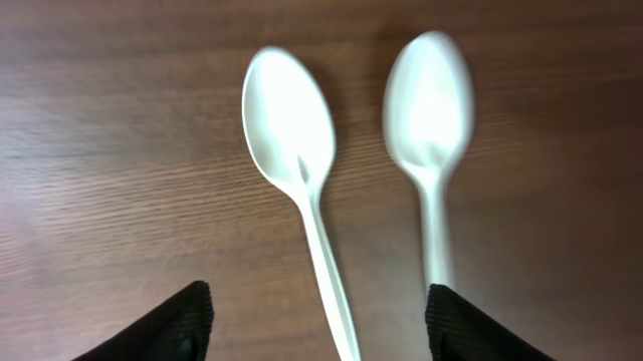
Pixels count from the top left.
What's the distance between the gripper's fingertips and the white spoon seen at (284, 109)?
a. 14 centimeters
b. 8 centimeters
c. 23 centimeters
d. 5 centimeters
b
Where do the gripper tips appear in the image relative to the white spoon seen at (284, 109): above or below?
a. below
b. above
a
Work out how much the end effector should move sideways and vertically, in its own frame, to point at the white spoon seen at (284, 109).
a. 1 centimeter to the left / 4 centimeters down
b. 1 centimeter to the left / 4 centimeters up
b
